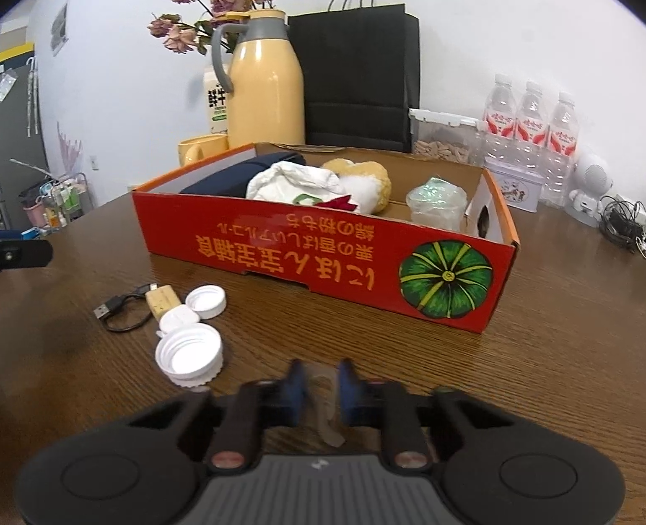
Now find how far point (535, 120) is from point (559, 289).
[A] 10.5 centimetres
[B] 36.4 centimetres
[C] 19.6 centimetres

B

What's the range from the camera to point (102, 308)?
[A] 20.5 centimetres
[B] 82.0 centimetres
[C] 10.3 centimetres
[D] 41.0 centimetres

A

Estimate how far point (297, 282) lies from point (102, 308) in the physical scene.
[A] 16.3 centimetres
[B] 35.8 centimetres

A

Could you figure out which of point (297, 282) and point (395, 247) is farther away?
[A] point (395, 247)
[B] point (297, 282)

B

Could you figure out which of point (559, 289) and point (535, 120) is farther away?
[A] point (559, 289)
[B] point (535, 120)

B

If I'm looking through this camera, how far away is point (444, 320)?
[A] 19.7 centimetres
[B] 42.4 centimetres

A

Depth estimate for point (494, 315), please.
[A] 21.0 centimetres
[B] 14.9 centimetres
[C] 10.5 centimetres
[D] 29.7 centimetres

A

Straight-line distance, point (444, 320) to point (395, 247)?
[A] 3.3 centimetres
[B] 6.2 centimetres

B

